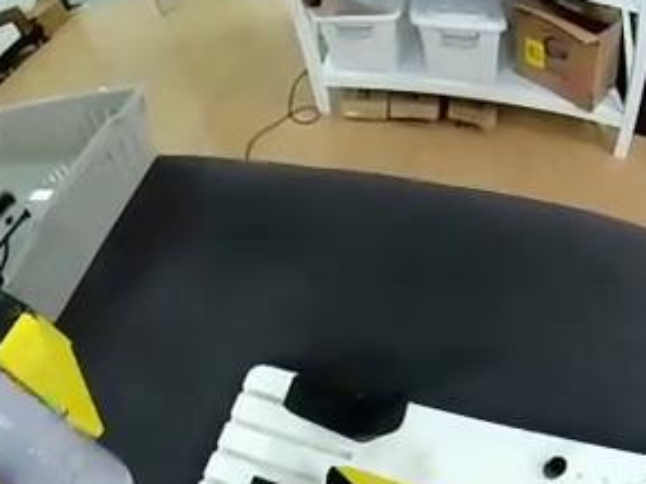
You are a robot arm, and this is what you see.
When the surface at 480,123 and the surface at 112,76 are compared by distance to the camera, the closer is the surface at 480,123.
The surface at 87,63 and the surface at 502,154 differ in depth, and the closer of them is the surface at 502,154.
Straight-line distance, the surface at 482,407 to the surface at 480,123: 1.47 m.
The straight-line distance between the surface at 223,74 and the surface at 112,76 is 0.74 m.
The vector from the surface at 502,154 to the surface at 87,63 has a length of 2.40 m.
When the surface at 223,74 and the surface at 482,407 are compared by camera distance, the farther is the surface at 223,74.
The camera is separated from the surface at 238,378 by 0.29 m.
